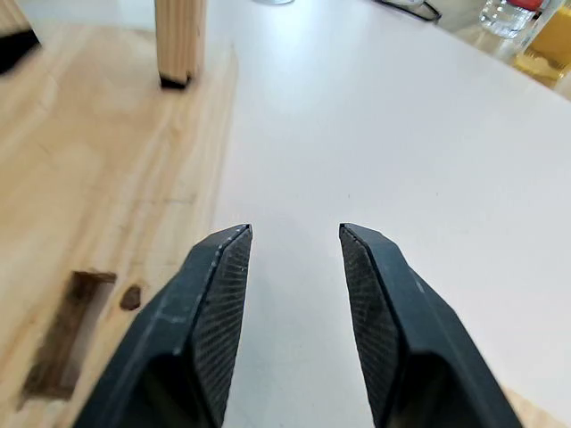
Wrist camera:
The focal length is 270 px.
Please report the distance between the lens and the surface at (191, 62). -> ~18.1 cm
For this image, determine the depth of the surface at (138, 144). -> ~15.2 cm
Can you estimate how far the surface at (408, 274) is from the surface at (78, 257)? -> ~12.4 cm
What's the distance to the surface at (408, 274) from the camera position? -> ~6.5 cm
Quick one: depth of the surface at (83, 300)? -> ~10.7 cm
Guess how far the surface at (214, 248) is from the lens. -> ~7.2 cm
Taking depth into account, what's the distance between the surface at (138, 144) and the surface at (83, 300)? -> ~8.7 cm
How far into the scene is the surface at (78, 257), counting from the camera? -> ~11.1 cm
